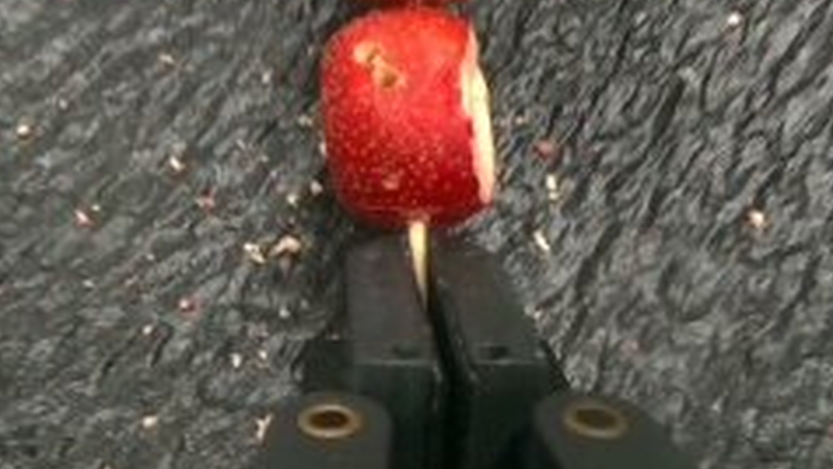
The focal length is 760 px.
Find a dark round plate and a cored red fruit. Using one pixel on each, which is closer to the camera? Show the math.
Dark round plate: at (54, 141), depth ≈ 12.7 cm
Cored red fruit: at (404, 89), depth ≈ 9.3 cm
Comparison: 9.3 < 12.7
Answer: cored red fruit
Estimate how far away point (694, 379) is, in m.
0.12
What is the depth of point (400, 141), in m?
0.09
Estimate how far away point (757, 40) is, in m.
0.15
